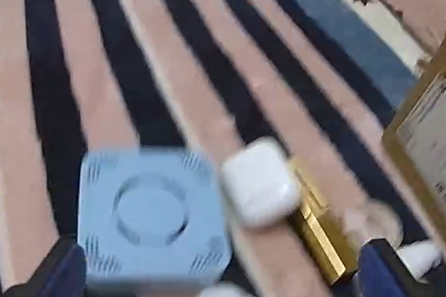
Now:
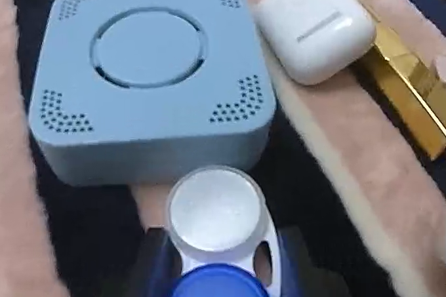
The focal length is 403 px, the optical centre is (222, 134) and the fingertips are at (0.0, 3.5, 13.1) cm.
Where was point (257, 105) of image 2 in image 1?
[219, 257]
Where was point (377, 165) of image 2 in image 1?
[294, 287]
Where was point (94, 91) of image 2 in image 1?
[118, 240]
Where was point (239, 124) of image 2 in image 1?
[208, 270]
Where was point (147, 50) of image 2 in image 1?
[151, 214]
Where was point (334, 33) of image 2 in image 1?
[273, 198]
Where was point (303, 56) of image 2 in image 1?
[250, 212]
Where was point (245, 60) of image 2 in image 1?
[214, 226]
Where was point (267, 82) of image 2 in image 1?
[225, 240]
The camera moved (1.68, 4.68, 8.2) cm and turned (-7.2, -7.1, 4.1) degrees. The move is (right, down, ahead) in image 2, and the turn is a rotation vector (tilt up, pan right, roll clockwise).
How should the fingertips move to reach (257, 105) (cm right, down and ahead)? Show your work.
In image 1: (219, 257)
Lens distortion: too large to triangulate
Depth by eye ≈ 12.5 cm
Right of the camera = (x - centre x) × depth / focal length = (257 - 222) × 12.5 / 403 = 1.1 cm
Down from the camera = (y - centre y) × depth / focal length = (105 - 134) × 12.5 / 403 = -0.9 cm
From the fingertips = (right, down, depth) - fingertips = (1.1, -0.9, 12.5) - (0.0, 3.5, 13.1) = (1.1, -4.4, -0.6) cm
Between the fingers? no
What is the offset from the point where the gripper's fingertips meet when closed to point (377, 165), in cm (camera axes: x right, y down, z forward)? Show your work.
In image 1: (294, 287)
Lens distortion: too large to triangulate
Depth by eye ≈ 14.5 cm
Right of the camera ≈ 5.9 cm
Down from the camera ≈ 1.2 cm
From the fingertips = (right, down, depth) - fingertips = (5.9, 1.2, 14.5) - (0.0, 3.5, 13.1) = (5.9, -2.3, 1.4) cm
Between the fingers? no
